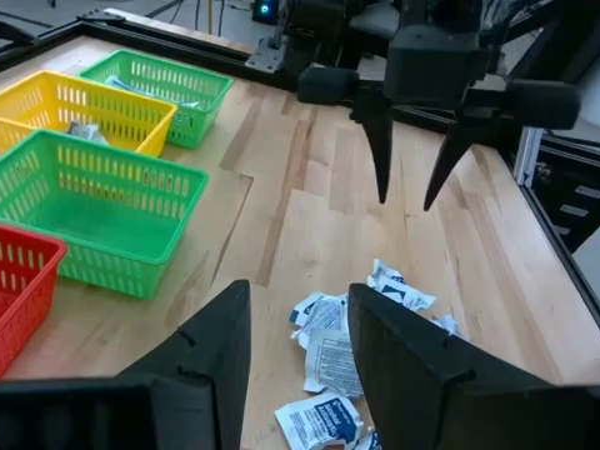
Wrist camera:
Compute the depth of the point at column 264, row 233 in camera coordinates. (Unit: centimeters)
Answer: 49.4 cm
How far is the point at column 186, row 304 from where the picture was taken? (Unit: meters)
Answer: 0.376 m
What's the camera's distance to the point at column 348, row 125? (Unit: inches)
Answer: 31.2 in
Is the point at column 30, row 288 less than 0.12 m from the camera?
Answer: nope
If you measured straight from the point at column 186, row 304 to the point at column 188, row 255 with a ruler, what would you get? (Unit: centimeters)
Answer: 6.7 cm
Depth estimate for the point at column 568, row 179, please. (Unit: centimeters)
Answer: 81.2 cm
